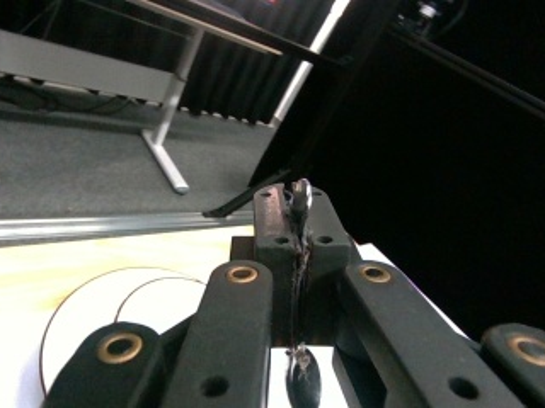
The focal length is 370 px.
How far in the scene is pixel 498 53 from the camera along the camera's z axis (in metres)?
1.26

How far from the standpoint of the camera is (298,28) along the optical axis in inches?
94.24

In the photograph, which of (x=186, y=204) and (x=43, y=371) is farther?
(x=186, y=204)

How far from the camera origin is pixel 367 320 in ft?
0.21

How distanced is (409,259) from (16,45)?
1.58m

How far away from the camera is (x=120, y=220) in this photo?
133.3 centimetres

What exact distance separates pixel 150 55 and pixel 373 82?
1.11 meters

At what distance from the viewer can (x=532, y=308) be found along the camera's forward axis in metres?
1.05

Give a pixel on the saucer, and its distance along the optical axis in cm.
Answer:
(74, 313), 28.7 cm

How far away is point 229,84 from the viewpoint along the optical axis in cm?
246.9

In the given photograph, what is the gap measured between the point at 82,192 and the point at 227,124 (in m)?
1.41

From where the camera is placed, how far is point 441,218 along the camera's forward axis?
123.7 centimetres

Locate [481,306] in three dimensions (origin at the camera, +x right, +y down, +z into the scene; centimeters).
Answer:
(62.1, 30.8, 113.3)

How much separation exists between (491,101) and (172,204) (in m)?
1.22

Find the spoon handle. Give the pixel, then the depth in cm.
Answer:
[300,198], 9.7 cm

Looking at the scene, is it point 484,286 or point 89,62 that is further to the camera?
point 89,62

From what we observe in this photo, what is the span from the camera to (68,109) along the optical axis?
5.858ft

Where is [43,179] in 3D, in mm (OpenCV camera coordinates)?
(-858, -93, 1332)

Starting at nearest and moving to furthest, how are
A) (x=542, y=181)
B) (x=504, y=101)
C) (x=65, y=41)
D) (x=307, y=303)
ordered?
(x=307, y=303)
(x=542, y=181)
(x=504, y=101)
(x=65, y=41)
